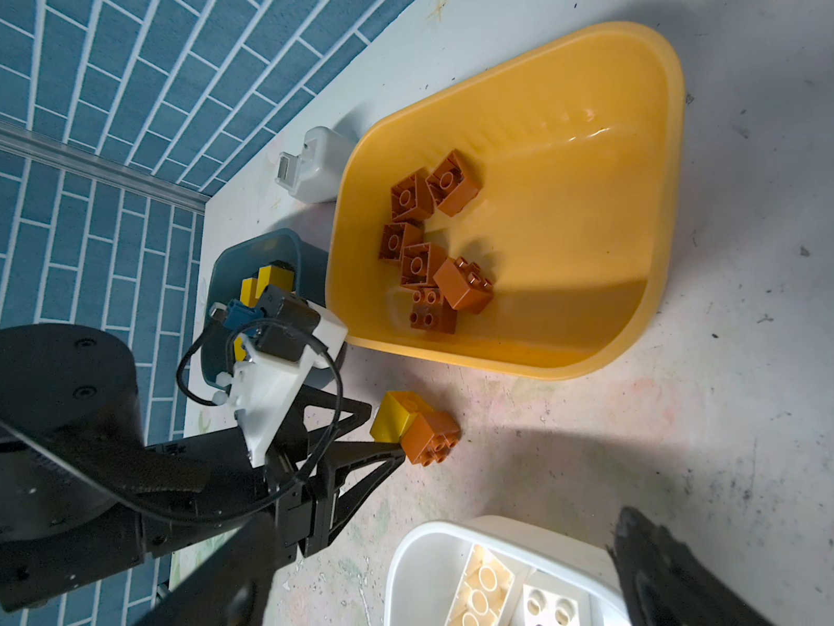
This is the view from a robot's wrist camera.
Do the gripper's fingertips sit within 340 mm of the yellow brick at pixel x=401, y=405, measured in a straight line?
Yes
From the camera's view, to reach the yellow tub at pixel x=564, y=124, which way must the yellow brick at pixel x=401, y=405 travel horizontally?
right
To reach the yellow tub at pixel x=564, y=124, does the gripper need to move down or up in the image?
up
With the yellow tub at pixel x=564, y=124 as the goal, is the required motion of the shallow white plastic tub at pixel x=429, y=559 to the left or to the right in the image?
right
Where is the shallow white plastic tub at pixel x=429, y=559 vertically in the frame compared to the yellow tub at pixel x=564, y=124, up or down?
down
